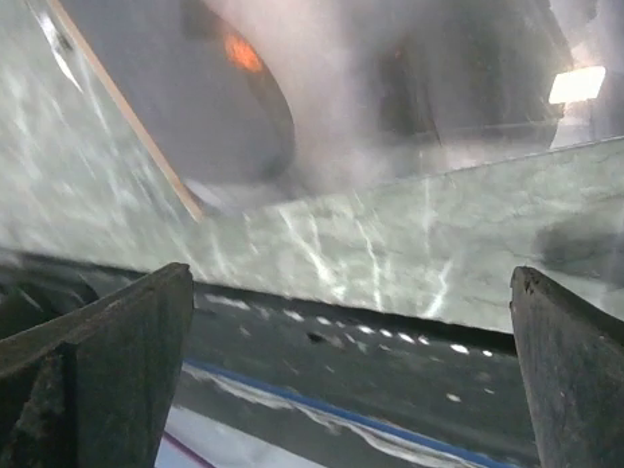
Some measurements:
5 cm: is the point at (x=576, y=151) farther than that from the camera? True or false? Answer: True
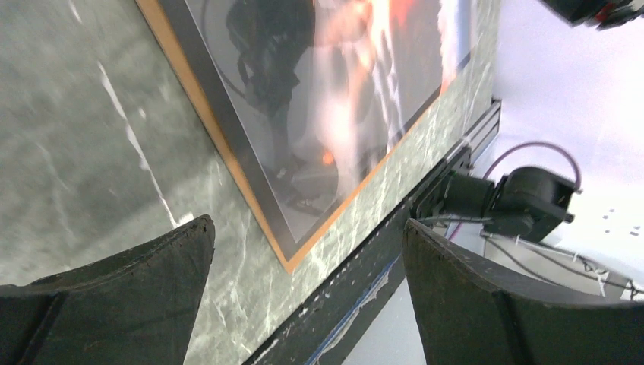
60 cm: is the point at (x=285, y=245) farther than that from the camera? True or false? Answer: False
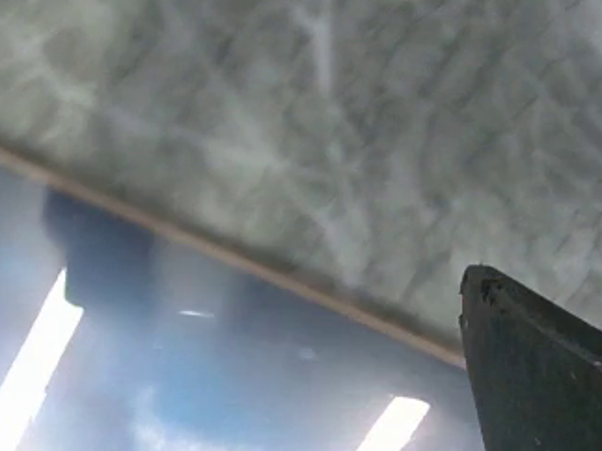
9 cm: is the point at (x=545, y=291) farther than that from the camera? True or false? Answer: True
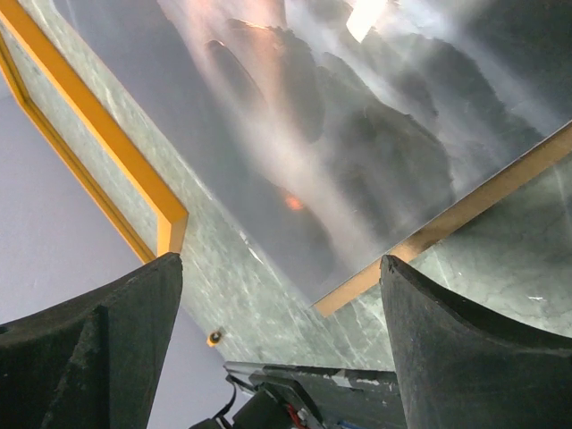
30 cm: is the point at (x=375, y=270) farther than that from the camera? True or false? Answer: False
